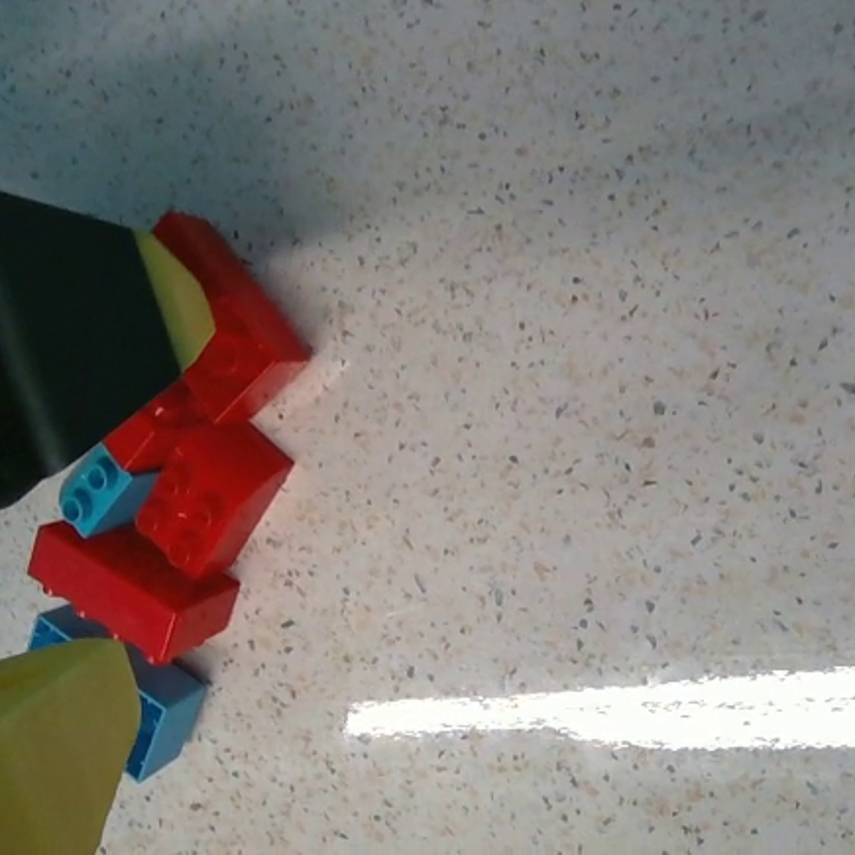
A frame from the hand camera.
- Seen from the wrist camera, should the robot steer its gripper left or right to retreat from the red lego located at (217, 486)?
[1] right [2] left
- [1]
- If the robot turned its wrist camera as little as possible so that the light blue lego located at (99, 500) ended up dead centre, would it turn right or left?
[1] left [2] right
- [1]
